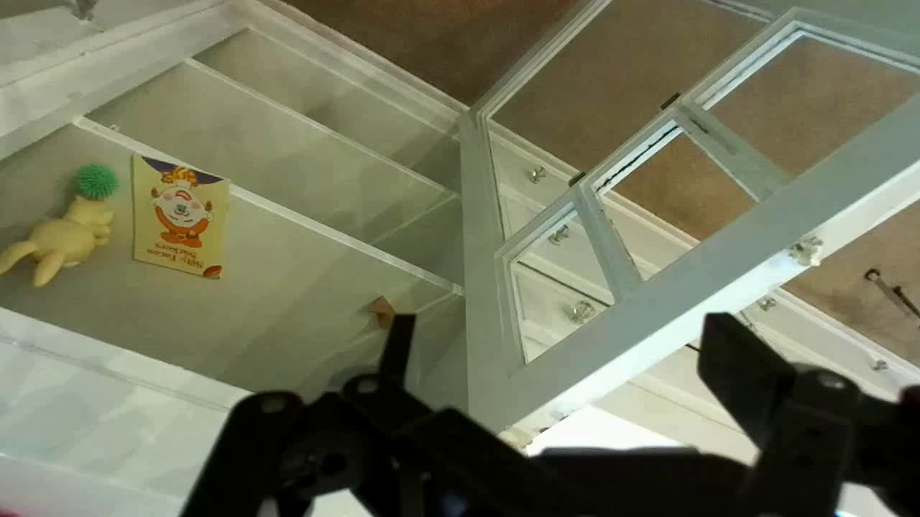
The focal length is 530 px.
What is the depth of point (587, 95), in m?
1.241
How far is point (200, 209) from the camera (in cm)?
62.6
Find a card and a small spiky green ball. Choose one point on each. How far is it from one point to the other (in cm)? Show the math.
Card: at (181, 216), depth ≈ 63.2 cm
Small spiky green ball: at (97, 182), depth ≈ 58.8 cm
Gap across the image ≈ 7.8 cm
Depth gap = 63.2 - 58.8 = 4.4 cm
Total distance = √(gap across the image² + depth gap²) = √(7.8² + 4.4²) = 9.0 cm
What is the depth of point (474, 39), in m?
1.164
